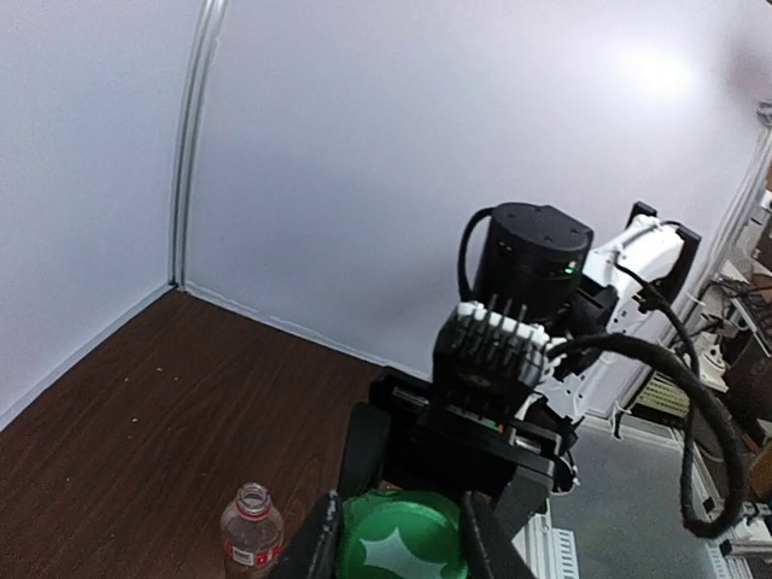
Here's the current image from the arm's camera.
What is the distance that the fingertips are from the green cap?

1.6 centimetres

